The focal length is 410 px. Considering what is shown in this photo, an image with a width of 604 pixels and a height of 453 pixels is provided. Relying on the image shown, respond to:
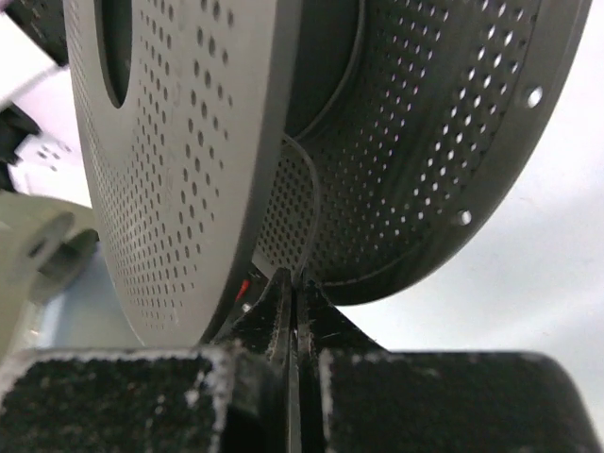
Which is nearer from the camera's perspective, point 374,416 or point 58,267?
point 374,416

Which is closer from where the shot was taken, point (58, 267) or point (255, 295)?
point (255, 295)

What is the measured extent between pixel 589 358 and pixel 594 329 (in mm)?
27

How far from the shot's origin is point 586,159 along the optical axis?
456 mm

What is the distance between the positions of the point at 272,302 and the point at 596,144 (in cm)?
50.7

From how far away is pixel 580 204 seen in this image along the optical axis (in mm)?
427

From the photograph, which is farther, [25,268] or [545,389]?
[25,268]

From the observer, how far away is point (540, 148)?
49.3 cm

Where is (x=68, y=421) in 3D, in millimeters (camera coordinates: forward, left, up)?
(31, 18, -15)

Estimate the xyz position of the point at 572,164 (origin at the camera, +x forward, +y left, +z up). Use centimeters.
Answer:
(46.0, -30.6, 7.0)

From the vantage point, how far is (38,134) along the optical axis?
466 mm

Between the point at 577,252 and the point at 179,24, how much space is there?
1.439 ft

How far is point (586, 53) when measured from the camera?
1.806 feet

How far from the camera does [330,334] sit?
3.33 inches

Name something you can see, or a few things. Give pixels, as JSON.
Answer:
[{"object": "strand", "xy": [316, 203]}, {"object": "spool", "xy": [176, 142]}]

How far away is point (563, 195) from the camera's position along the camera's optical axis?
44.2 centimetres

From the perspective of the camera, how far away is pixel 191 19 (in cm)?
8.1

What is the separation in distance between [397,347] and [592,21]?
0.550 metres
